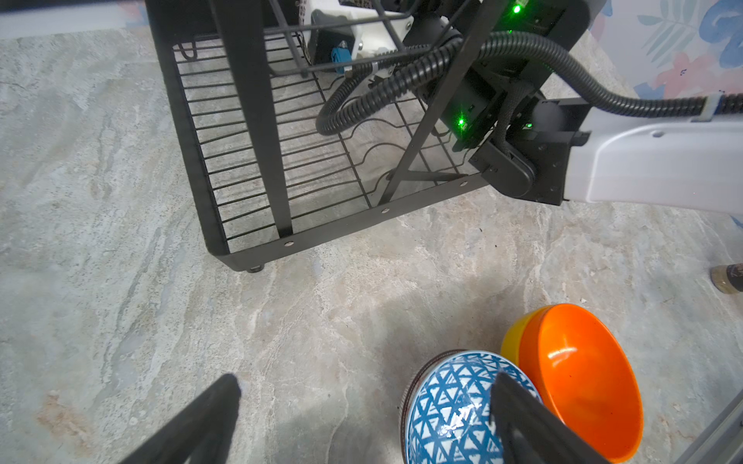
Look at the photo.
how far forward along the gripper's pointing direction is the orange bowl at (x=574, y=361) relative to the finger tips
(Unit: inches) Roughly is fine. Tell me briefly. 5 in or so.
Figure out the three-component gripper-frame offset to the blue bowl at (x=450, y=432). (Unit: inches) Roughly is fine. Answer in a sentence. That's 2 in to the right, 4 in down and 2 in forward.
how far away is the yellow bowl at (x=512, y=340) from the camera in this shot
(Unit: inches) Roughly is fine. Answer in a sentence. It's roughly 10 in from the lens.
Looking at the image, is the yellow bowl at (x=512, y=340) situated on the gripper's left or right? Tell me briefly. right
Work out how far left or right the orange bowl at (x=574, y=361) is from the claw. (Unit: inches) Roughly is fine. Tell me briefly. Approximately 8 in to the right.
